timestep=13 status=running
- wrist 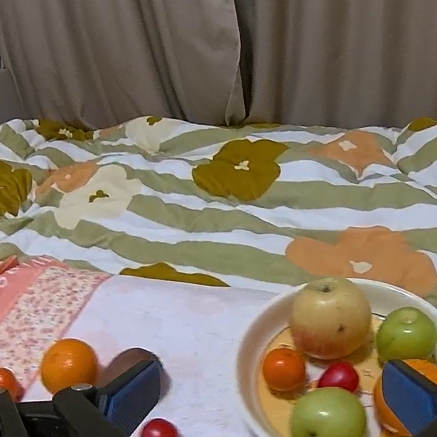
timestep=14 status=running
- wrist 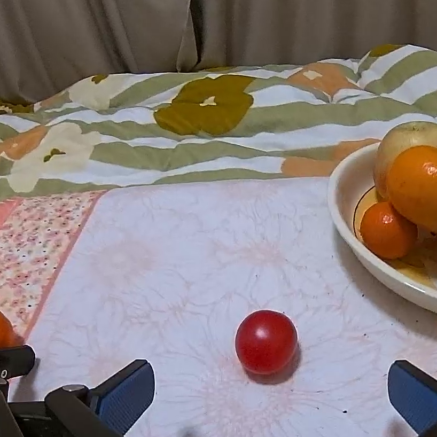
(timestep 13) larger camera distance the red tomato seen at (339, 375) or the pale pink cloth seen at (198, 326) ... The pale pink cloth.
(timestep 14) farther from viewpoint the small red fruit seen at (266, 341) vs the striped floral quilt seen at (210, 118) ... The striped floral quilt.
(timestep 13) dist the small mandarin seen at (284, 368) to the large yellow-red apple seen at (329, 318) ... 5.4 cm.
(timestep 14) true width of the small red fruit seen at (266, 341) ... 3.1 cm.
